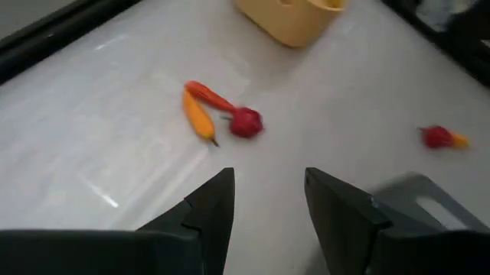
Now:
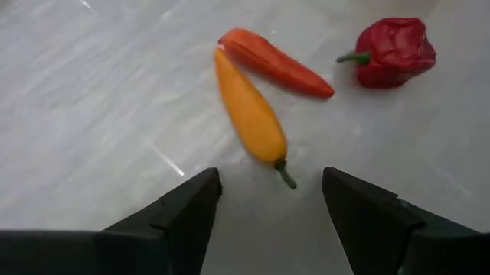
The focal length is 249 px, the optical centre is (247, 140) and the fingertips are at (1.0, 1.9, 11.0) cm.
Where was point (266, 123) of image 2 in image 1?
[205, 120]
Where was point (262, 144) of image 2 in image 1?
[204, 130]
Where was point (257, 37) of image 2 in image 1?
[201, 85]
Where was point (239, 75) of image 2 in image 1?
[194, 101]
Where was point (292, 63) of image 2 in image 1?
[217, 96]
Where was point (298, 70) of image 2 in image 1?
[220, 100]
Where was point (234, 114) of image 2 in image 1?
[192, 117]
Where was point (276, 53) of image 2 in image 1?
[210, 92]
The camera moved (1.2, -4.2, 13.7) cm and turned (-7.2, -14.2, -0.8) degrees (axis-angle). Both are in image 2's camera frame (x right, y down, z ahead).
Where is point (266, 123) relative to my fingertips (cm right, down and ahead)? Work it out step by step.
Same point in image 1: (205, 120)
Lens distortion: small
Corrected for the turn = (205, 120) rotated by (7.2, 14.2, 0.8) degrees = (268, 88)
Parallax in y = 88 - 123 = -35 px
Pixels from centre = 88 - 140 = -52 px
Depth = (focal length * move down - pixels from centre * move ahead) / parallax = (249 * (-4.2) - (-52) * 13.7) / (-35) = (-1045.8 - (-712.4)) / (-35) = -333.4 / (-35) = 9.5 cm
Right of the camera = (x - centre x) * depth / focal length = (266 - 247) * 9.5 / 249 = 0.7 cm
Down from the camera = (y - centre y) * depth / focal length = (123 - 140) * 9.5 / 249 = -0.6 cm
From the fingertips = (right, down, depth) - fingertips = (0.7, -0.6, 9.5) - (1.0, 1.9, 11.0) = (-0.3, -2.5, -1.5) cm
Between the fingers? no
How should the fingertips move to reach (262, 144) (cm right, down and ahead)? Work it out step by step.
Same point in image 1: (204, 130)
Lens distortion: small
Corrected for the turn = (204, 130) rotated by (7.2, 14.2, 0.8) degrees = (266, 98)
Parallax in y = 98 - 144 = -46 px
Pixels from centre = 98 - 140 = -42 px
Depth = (focal length * move down - pixels from centre * move ahead) / parallax = (249 * (-4.2) - (-42) * 13.7) / (-46) = (-1045.8 - (-575.4)) / (-46) = -470.4 / (-46) = 10.2 cm
Right of the camera = (x - centre x) * depth / focal length = (262 - 247) * 10.2 / 249 = 0.6 cm
Down from the camera = (y - centre y) * depth / focal length = (144 - 140) * 10.2 / 249 = 0.2 cm
From the fingertips = (right, down, depth) - fingertips = (0.6, 0.2, 10.2) - (1.0, 1.9, 11.0) = (-0.4, -1.7, -0.8) cm
Between the fingers? no
